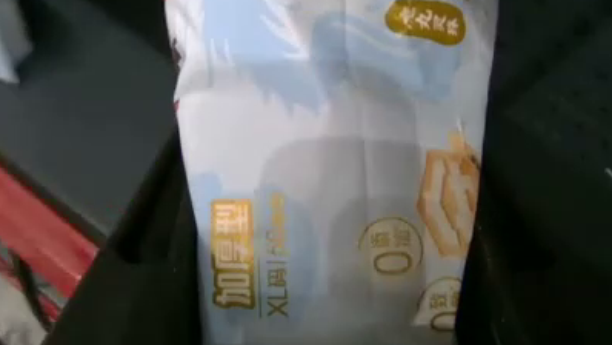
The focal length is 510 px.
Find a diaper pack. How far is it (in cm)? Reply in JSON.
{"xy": [325, 162], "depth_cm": 8.1}
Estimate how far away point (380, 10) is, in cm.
8.2
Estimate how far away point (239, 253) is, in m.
0.083
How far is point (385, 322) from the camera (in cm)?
8.4
